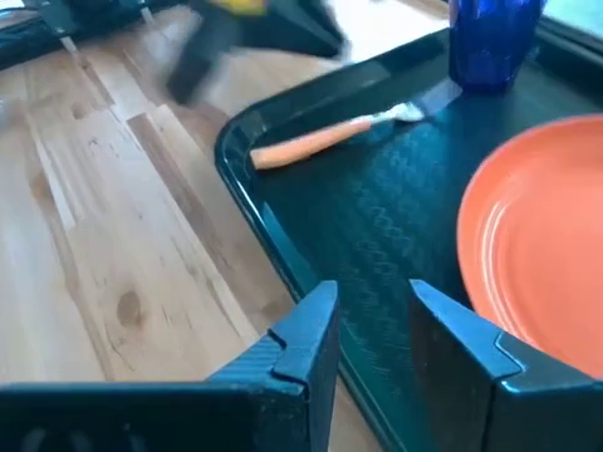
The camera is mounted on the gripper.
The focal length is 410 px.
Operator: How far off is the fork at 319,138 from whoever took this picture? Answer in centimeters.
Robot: 35.6
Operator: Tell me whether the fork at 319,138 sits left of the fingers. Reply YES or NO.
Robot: YES
